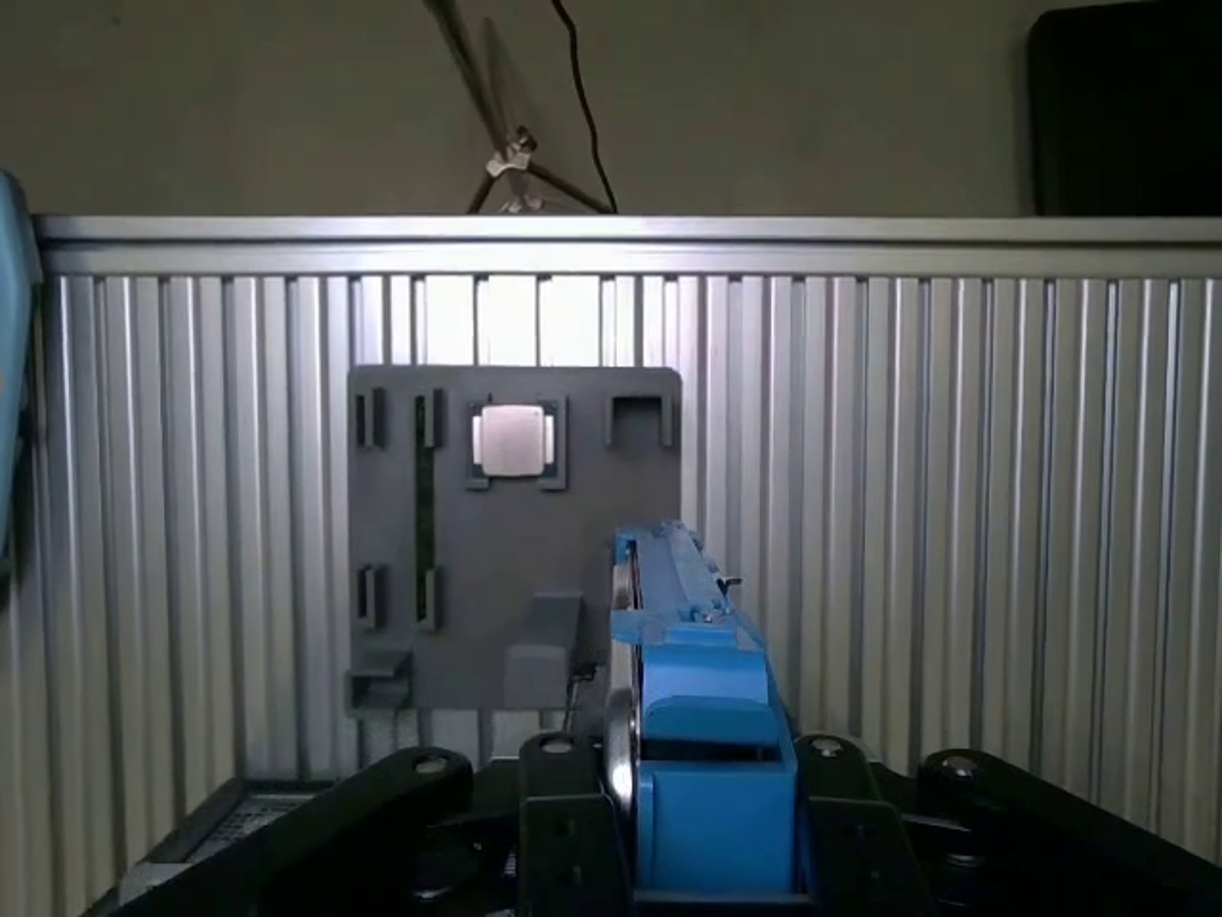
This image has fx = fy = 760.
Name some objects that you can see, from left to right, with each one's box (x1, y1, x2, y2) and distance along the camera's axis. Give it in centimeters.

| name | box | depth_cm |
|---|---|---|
| gray plastic board | [346, 367, 682, 714] | 46.3 |
| metal tripod stand | [424, 0, 615, 214] | 92.8 |
| black monitor | [1027, 0, 1222, 216] | 115.6 |

